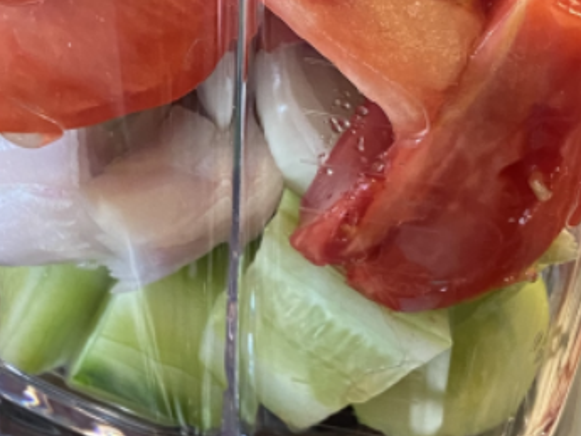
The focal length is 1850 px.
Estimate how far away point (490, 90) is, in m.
0.282
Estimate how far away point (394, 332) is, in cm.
31.4
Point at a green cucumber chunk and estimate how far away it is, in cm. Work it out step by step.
Location: (324, 334)
Endpoints: (245, 275), (394, 382)
Size in the image = sqrt((394 - 245)^2 + (382 - 275)^2) = 183 px
Real size: about 3.2 cm
Depth = focal length * real size / size in the image = 1850 * 3.2 / 183 = 32.3 cm
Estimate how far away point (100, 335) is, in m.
0.338
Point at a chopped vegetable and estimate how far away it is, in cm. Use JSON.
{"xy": [485, 155], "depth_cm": 28.8}
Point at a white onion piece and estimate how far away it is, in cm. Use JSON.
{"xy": [105, 194], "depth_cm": 31.1}
